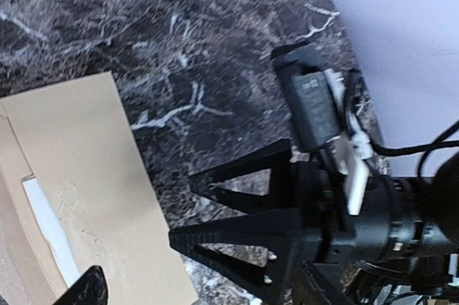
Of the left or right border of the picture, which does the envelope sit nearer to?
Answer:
left
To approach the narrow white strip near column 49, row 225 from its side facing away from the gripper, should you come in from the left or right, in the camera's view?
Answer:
left
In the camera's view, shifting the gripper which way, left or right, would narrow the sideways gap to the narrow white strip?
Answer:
left
